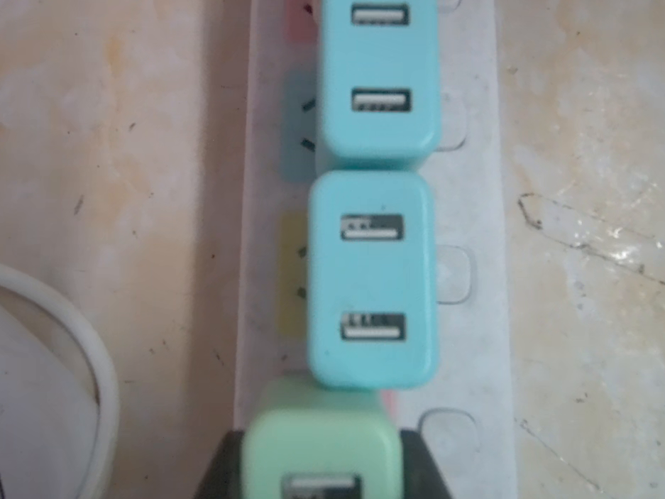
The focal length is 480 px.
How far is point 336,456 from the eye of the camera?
0.079m

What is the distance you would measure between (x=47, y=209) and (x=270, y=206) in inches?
3.78

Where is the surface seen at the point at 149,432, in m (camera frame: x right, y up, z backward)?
(-0.063, -0.058, -0.172)

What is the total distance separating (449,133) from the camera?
0.142 meters

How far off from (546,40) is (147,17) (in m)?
0.154

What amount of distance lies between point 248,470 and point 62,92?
0.164 meters

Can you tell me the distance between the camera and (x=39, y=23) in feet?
0.599

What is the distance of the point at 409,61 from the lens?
98mm

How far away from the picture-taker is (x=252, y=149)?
14.6cm

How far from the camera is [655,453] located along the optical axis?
16.3 centimetres

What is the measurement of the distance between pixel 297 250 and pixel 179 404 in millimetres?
72

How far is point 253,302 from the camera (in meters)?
0.143

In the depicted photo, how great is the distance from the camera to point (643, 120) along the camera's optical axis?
0.552 feet

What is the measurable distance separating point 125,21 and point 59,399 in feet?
0.429

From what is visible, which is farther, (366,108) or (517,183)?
(517,183)

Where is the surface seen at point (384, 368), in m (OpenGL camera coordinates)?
(0.010, -0.021, -0.095)

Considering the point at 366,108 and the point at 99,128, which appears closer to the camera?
the point at 366,108

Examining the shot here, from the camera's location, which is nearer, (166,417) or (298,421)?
(298,421)

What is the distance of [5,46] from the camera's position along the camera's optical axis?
0.183 metres

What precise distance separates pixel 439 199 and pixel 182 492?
125mm

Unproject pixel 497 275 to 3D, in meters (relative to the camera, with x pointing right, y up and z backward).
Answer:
(0.047, -0.006, -0.139)
